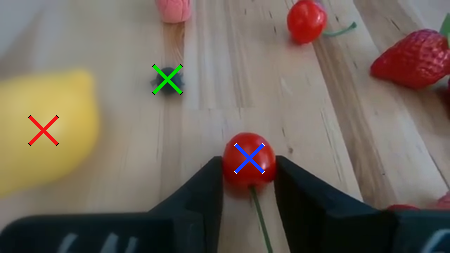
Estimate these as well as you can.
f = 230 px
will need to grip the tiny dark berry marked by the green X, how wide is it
1.5 cm
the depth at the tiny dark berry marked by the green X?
12.7 cm
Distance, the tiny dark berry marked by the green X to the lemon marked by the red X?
6.1 cm
